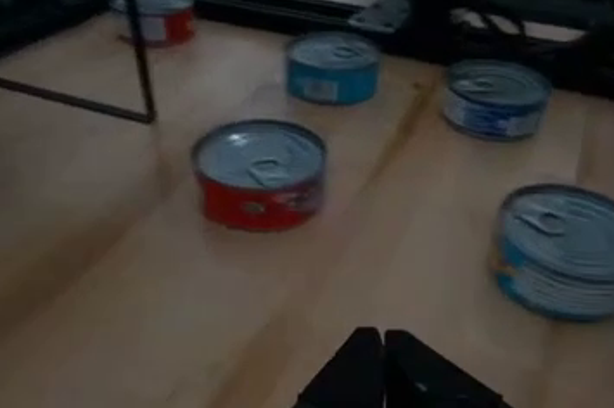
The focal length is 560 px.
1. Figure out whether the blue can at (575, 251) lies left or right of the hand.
right
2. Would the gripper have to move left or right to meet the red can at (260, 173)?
left
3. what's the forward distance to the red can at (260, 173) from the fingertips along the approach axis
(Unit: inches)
9.4 in
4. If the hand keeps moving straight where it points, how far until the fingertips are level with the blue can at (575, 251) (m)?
0.185 m
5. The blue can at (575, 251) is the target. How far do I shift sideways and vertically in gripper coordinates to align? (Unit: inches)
right 4.6 in, down 1.6 in
